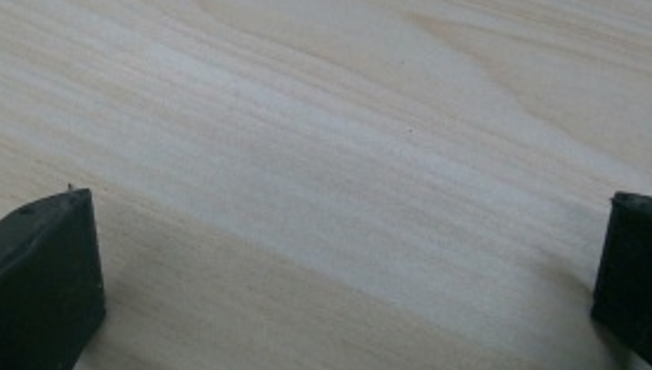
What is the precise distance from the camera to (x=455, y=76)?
12.1 centimetres

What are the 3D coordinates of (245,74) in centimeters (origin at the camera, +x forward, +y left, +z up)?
(11.9, 1.9, 2.6)

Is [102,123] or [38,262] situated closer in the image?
[38,262]

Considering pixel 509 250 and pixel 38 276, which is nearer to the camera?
pixel 38 276

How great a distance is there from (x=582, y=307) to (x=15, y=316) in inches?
3.69

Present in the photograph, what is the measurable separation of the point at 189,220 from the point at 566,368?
0.07 meters

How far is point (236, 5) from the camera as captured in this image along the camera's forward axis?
12.8 centimetres

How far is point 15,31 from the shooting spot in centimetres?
12.2

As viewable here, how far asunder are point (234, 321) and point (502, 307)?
50 mm

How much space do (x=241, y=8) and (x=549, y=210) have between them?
0.09 metres

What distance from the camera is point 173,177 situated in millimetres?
107

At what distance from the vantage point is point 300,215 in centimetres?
10.4

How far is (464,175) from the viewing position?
0.11m

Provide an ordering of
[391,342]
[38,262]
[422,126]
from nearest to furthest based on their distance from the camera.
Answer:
[38,262] → [391,342] → [422,126]

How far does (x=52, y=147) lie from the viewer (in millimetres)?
109

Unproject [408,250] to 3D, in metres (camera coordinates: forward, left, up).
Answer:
(0.102, -0.016, -0.013)

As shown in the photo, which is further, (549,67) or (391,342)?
(549,67)

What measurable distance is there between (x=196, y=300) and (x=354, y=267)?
0.100 feet

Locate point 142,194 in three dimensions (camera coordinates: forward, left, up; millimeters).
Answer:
(105, 38, -2)

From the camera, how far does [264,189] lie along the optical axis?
10.6cm

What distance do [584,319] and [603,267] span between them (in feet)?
0.06

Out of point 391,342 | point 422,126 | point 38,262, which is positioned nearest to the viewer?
point 38,262

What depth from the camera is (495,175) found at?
11.0 cm
